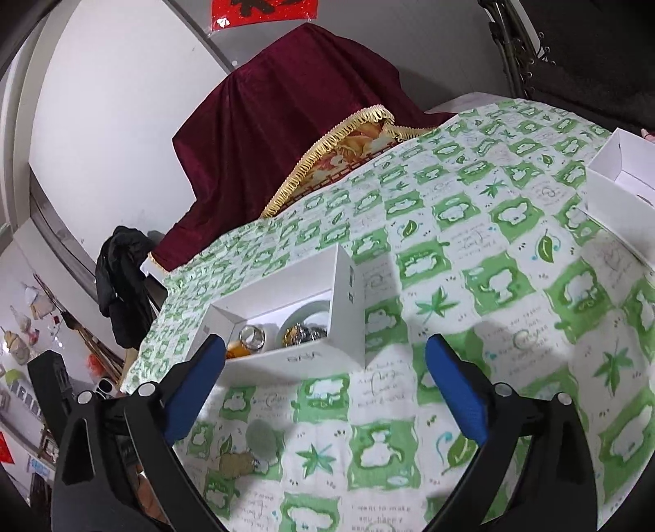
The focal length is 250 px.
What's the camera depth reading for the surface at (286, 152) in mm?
about 441 millimetres
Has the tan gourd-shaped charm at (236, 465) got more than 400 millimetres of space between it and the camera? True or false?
false
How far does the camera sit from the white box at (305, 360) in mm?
about 160 millimetres
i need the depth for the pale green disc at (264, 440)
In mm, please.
about 157 millimetres
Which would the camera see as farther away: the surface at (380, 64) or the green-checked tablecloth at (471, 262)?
the surface at (380, 64)
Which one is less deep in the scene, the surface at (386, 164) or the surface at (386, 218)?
the surface at (386, 218)
